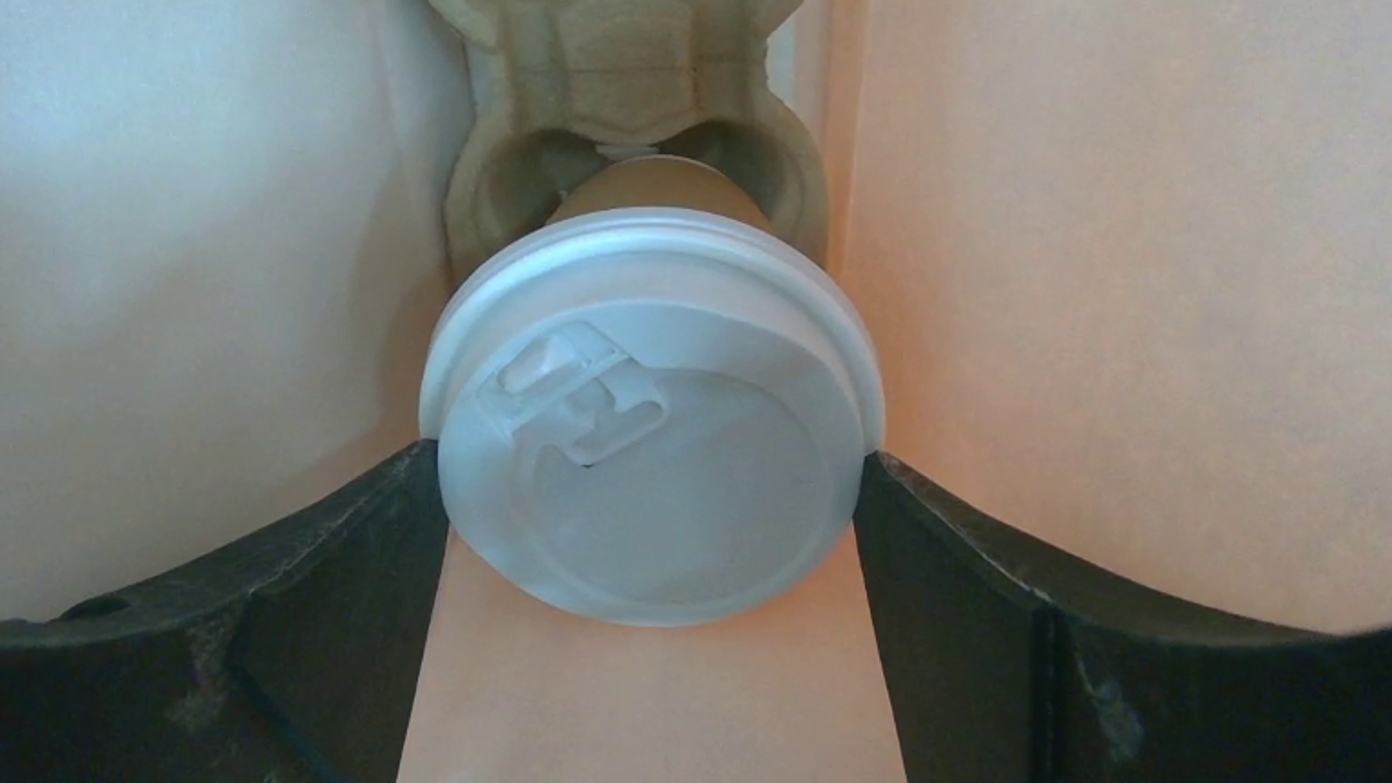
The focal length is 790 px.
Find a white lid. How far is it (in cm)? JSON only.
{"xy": [651, 404], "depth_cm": 13.4}
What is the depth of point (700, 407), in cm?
13.5
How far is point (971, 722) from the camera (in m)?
0.09
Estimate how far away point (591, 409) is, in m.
0.14
